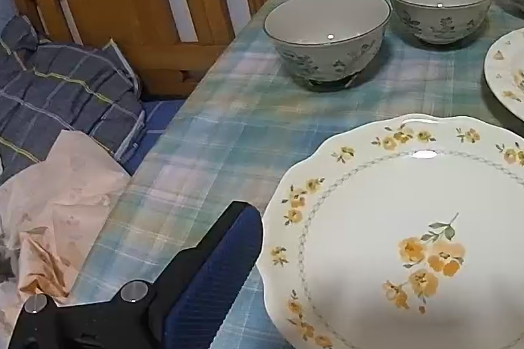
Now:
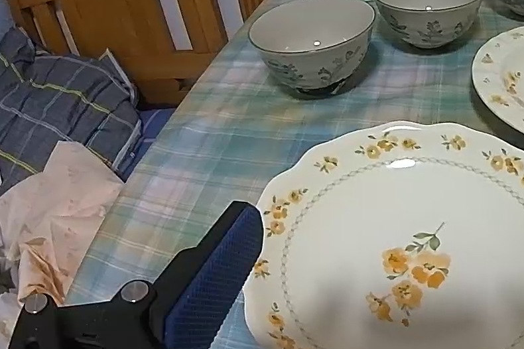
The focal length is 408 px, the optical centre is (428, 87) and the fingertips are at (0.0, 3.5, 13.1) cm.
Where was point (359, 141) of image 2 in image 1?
[376, 132]
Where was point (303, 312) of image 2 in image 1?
[321, 299]
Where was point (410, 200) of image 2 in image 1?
[426, 191]
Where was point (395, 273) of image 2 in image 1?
[412, 262]
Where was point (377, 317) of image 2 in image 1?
[394, 304]
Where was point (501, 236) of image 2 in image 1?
[514, 227]
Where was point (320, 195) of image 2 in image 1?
[336, 185]
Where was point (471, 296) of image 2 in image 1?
[485, 284]
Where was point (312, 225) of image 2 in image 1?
[329, 214]
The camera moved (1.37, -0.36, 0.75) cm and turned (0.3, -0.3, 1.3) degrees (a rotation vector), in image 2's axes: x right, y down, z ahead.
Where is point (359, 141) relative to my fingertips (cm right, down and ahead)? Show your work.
Match in image 1: (376, 132)
Lens distortion: small
With the camera's turn undone = (376, 132) rotated by (-0.3, 0.3, -1.3) degrees = (379, 135)
Disparity in x = 379 - 359 = 20 px
Pixels from centre = 379 - 428 = -49 px
Depth = (focal length · move right - pixels from centre · move ahead) / disparity = (408 · 1.37 - (-49) · 0.75) / 20 = (558.96 - (-36.75)) / 20 = 595.71 / 20 = 29.8 cm
Right of the camera = (x - centre x) · depth / focal length = (359 - 428) · 29.8 / 408 = -5.0 cm
Down from the camera = (y - centre y) · depth / focal length = (141 - 87) · 29.8 / 408 = 3.9 cm
Offset = (right, down, depth) - fingertips = (-5.0, 3.9, 29.8) - (0.0, 3.5, 13.1) = (-5.0, 0.4, 16.7) cm
Between the fingers? no
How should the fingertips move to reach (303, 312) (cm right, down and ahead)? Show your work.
Match in image 1: (321, 299)
Lens distortion: too large to triangulate
Estimated depth ≈ 20.8 cm
Right of the camera ≈ -7.4 cm
Down from the camera ≈ 13.3 cm
Offset = (right, down, depth) - fingertips = (-7.4, 13.3, 20.8) - (0.0, 3.5, 13.1) = (-7.4, 9.8, 7.7) cm
Between the fingers? no
